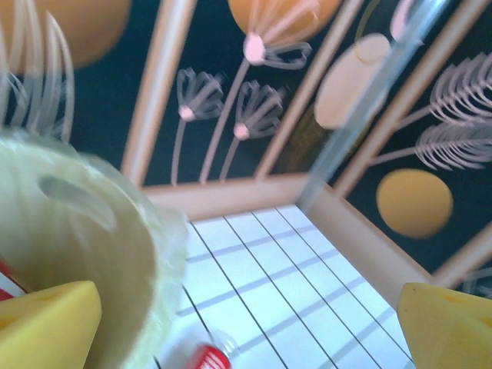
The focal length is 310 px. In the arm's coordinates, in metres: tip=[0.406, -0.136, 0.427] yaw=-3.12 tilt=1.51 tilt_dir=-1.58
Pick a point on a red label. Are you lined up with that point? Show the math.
Red label: at (207, 357)
Going straight down, the gripper lands: below the image
Error right in the image ≈ 0.084 m
Error up in the image ≈ 0.183 m
Image right, in the arm's axes = (cos(yaw), sin(yaw)) = (cos(-3.12), sin(-3.12)) = (-1.000, -0.022)
Image up, in the arm's axes = (-sin(yaw), cos(yaw)) = (0.022, -1.000)
Move = error right × image right + error up × image up = 0.084 × (-1.000, -0.022) + 0.183 × (0.022, -1.000) = (-0.080, -0.185) m
Goal = tip + move = (0.406, -0.136) + (-0.080, -0.185) = (0.326, -0.321) m
Length of the move = √((-0.080)² + (-0.185)²) = 0.202 m
Lined up (within 0.02 m)? 0.202 ≥ 0.02, so no
